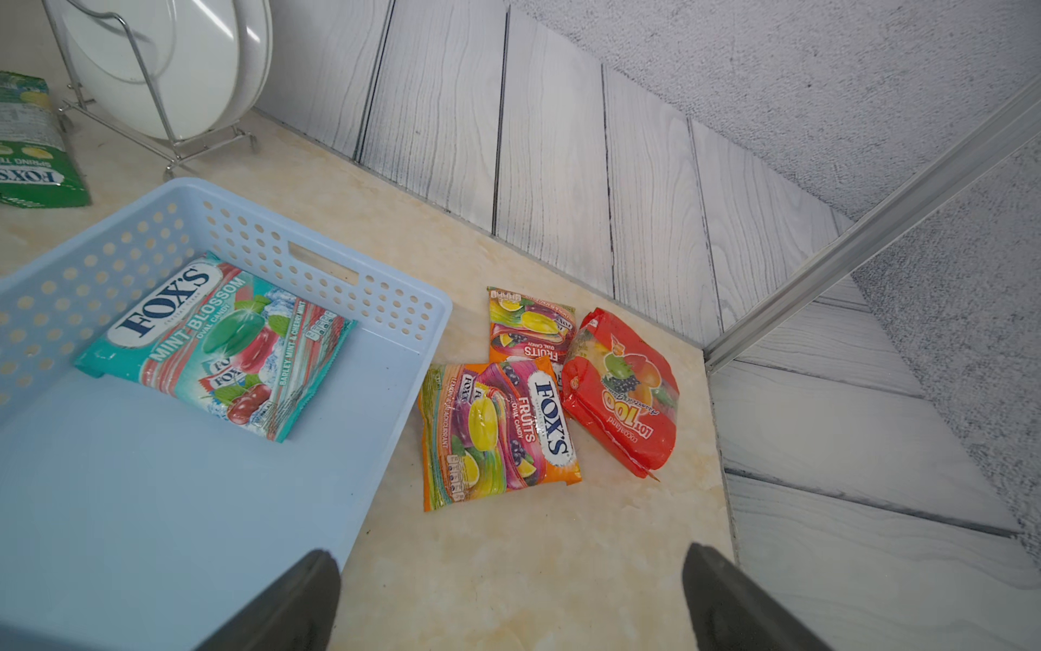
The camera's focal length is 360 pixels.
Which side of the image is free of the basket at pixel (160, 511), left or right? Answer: right
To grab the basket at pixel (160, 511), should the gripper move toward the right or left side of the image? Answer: left
